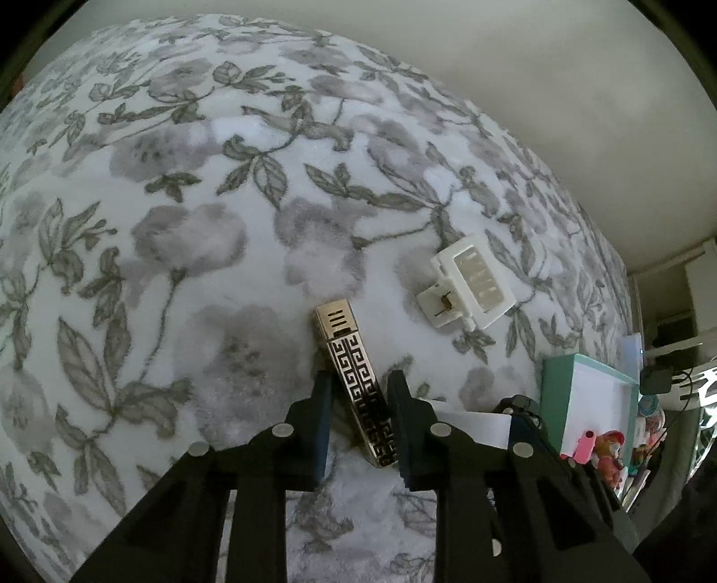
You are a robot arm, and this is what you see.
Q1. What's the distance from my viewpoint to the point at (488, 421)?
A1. 11 cm

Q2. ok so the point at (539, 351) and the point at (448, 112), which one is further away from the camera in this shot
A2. the point at (448, 112)

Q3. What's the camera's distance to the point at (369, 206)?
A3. 16 cm

